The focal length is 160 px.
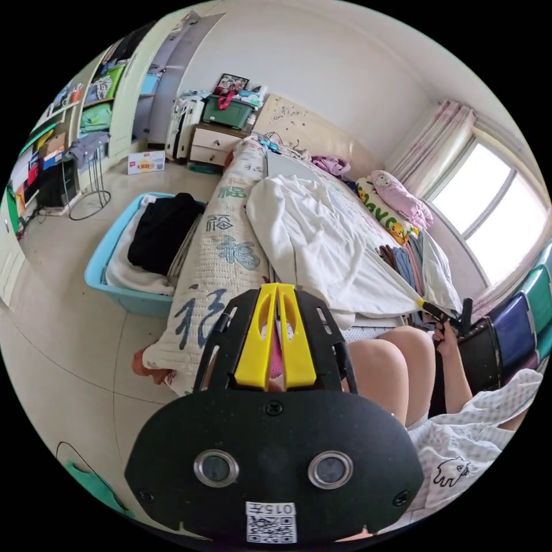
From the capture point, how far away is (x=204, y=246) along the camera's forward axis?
33.2 cm

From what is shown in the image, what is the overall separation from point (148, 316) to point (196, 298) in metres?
0.546

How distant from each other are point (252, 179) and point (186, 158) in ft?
4.855

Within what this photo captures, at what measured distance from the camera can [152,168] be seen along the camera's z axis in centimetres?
107.3

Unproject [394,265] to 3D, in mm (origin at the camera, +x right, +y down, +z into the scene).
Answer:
(552, -77, 651)

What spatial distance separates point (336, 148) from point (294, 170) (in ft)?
4.680

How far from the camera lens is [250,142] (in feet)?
3.715

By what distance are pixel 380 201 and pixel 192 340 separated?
1949 millimetres

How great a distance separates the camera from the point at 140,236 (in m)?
0.442

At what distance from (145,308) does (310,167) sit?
1764mm

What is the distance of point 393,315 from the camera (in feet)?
1.343

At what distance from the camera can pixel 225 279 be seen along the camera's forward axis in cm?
29.2

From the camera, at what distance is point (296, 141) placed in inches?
61.56

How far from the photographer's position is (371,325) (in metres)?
0.367

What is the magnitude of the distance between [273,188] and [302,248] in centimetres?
27.0

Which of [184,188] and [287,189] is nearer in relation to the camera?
[287,189]

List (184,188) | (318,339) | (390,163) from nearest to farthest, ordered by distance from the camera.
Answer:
(318,339), (184,188), (390,163)

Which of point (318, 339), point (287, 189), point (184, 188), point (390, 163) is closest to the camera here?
point (318, 339)

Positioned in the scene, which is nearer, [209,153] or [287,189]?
[287,189]

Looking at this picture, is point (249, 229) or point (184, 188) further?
point (184, 188)

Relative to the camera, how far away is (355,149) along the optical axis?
1.706 metres

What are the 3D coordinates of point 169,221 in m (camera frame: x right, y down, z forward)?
(-0.420, -0.230, 0.516)

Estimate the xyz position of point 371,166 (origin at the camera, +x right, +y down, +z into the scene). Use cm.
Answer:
(145.5, -179.7, 189.4)
